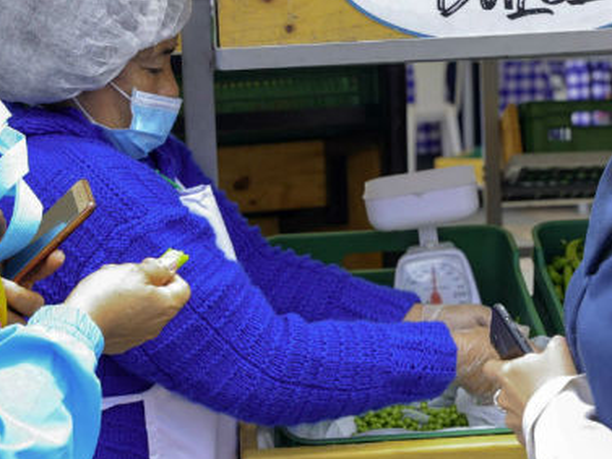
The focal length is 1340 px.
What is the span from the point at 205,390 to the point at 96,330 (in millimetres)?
820

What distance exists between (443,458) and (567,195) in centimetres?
250

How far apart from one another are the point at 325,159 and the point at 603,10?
199 cm

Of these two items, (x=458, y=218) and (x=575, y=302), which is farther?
(x=458, y=218)

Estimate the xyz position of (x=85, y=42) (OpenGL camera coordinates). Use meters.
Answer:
(-0.40, 0.34, -2.45)

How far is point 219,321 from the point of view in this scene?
228 cm

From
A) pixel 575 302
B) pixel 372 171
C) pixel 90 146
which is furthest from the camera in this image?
pixel 372 171

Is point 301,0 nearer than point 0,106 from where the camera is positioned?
No

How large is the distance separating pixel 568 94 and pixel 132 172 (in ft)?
31.1

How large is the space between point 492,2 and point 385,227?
2.77ft

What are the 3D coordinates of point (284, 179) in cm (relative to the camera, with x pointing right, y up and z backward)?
(-7, 16, -431)

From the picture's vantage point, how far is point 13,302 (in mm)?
1805

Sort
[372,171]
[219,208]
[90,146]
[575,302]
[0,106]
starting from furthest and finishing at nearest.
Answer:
[372,171] → [219,208] → [90,146] → [0,106] → [575,302]

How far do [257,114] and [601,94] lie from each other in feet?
23.2

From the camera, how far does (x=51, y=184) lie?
2.35 meters

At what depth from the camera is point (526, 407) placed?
1336 millimetres

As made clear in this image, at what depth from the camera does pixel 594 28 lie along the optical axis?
8.01 ft

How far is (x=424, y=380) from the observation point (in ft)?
8.03

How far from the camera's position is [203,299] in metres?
2.26

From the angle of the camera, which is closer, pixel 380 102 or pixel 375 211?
pixel 375 211

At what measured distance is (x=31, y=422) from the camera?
136 cm

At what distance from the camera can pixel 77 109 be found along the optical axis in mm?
2556

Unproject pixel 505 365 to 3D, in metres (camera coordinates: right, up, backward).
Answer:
(0.21, -0.14, -1.41)
